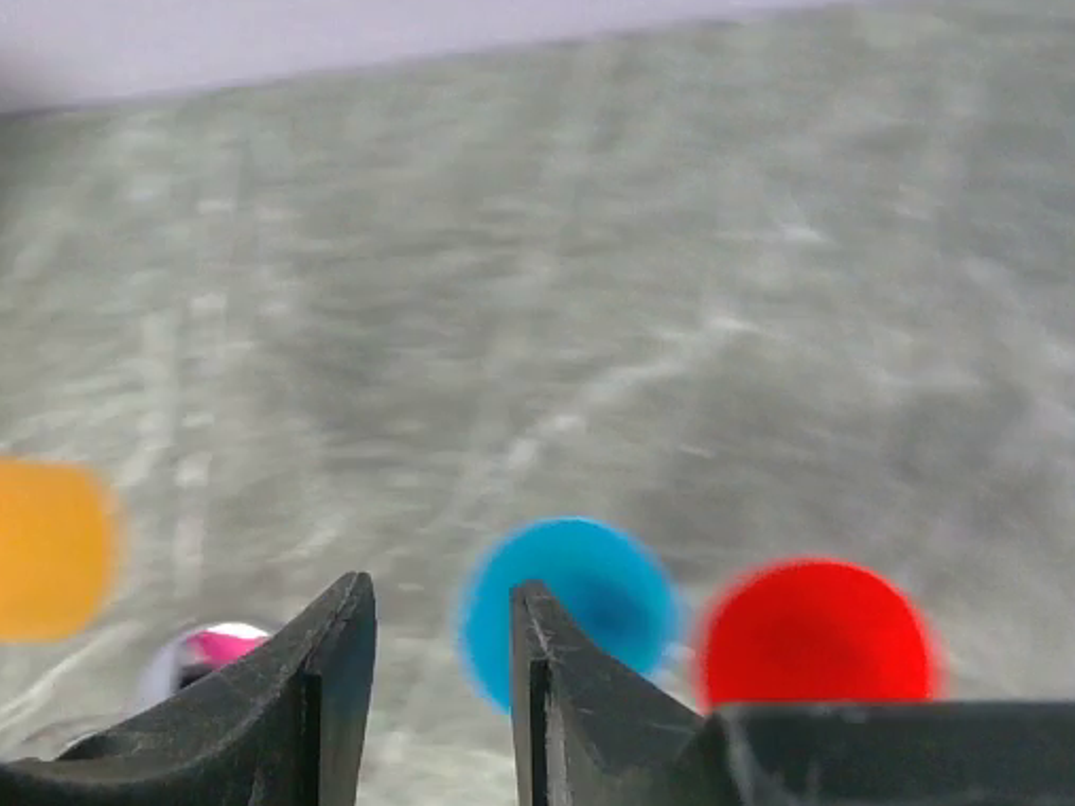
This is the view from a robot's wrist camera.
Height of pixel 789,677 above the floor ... 14.0 cm
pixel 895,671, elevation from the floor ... 14.7 cm
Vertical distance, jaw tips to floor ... 34.7 cm
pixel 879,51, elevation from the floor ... 0.0 cm
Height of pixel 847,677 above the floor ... 14.0 cm
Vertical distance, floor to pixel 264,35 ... 4.3 cm
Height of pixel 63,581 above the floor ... 20.3 cm
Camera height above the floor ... 49.1 cm
